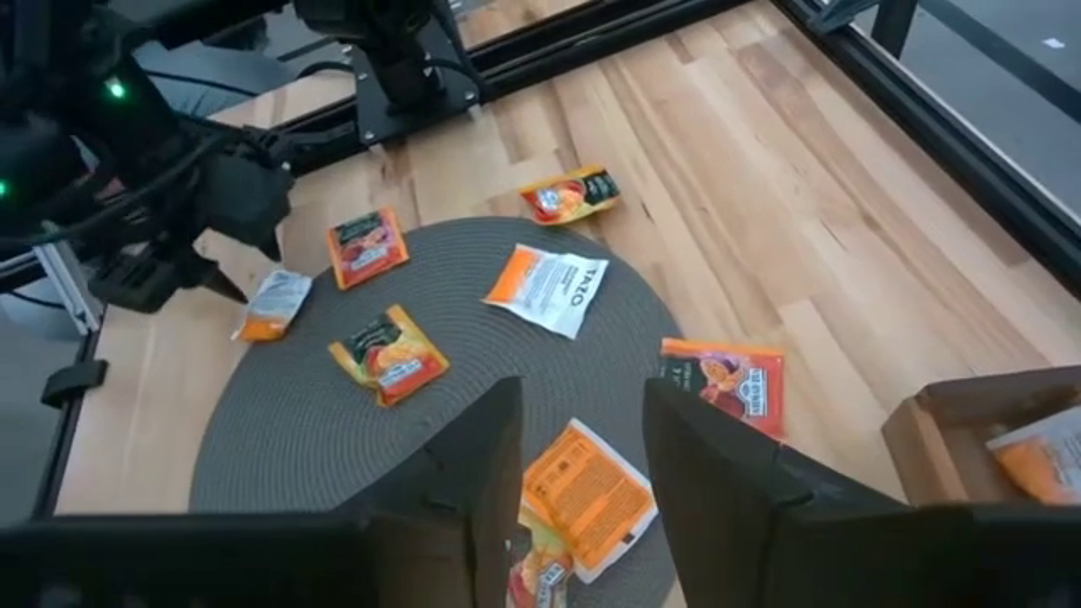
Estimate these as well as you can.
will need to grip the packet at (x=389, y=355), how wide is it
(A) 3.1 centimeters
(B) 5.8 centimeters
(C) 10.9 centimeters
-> B
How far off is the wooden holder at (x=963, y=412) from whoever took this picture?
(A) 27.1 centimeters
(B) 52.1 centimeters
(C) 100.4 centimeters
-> A
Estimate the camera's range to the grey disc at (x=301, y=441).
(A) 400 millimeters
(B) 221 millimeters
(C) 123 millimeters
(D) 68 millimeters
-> A
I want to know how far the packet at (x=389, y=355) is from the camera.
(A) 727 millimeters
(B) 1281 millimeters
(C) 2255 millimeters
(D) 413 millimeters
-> D
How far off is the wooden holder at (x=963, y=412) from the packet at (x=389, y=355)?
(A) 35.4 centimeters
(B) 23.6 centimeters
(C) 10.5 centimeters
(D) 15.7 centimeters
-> A
